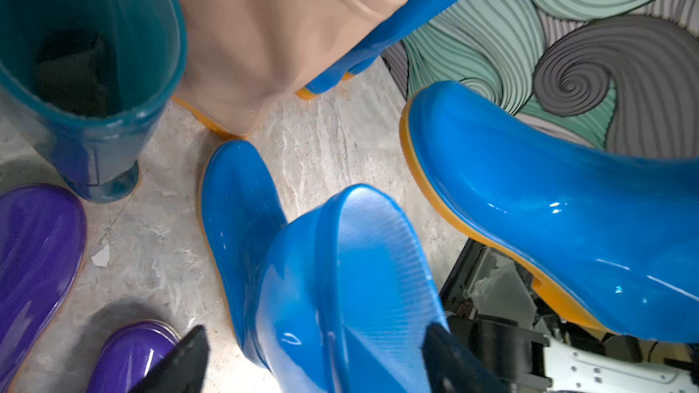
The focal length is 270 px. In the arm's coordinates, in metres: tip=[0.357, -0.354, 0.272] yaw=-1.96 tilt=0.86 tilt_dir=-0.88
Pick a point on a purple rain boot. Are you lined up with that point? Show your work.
Purple rain boot: pixel (12, 256)
Spot straight below the gripper: (209, 280)
Error right in the picture ~ -0.156 m
Error up in the picture ~ 0.026 m
Picture right, in the arm's axes = (cos(yaw), sin(yaw)) = (cos(-1.96), sin(-1.96)) = (-0.379, -0.925)
Picture up, in the arm's axes = (-sin(yaw), cos(yaw)) = (0.925, -0.379)
Move = error right * picture right + error up * picture up = -0.156 * (-0.379, -0.925) + 0.026 * (0.925, -0.379) = (0.083, 0.134) m
Target = tip + move = (0.357, -0.354) + (0.083, 0.134) = (0.440, -0.220) m
Length of the move = sqrt(0.083**2 + 0.134**2) = 0.158 m
Lined up (within 0.02 m)? 0.158 >= 0.02, so no
